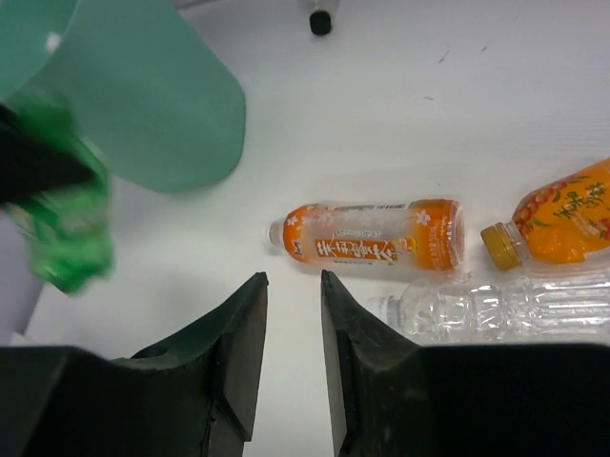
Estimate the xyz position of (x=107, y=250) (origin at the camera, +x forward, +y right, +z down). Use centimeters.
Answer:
(29.2, -15.6, 1.5)

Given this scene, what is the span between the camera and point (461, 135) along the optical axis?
39.1cm

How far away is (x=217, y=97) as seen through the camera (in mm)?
501

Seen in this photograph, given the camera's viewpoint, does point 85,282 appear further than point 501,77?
No

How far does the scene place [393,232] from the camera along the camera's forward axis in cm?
33.2

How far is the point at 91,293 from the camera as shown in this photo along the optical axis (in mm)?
613

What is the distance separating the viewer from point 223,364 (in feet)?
0.25

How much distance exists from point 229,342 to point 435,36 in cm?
47.5

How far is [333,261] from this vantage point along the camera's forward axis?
381 millimetres

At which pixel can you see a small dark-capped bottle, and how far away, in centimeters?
(320, 19), 51.4 centimeters

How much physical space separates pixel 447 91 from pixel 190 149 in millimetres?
316

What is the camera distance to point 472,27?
424 millimetres

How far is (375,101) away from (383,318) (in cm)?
26.9

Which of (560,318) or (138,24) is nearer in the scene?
(560,318)

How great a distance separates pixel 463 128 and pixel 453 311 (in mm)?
191

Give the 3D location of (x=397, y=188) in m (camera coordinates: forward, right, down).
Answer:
(0.407, 0.099, -0.046)

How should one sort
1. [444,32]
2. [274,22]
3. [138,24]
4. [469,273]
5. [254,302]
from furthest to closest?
[274,22] → [444,32] → [138,24] → [469,273] → [254,302]

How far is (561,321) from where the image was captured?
30.2 cm
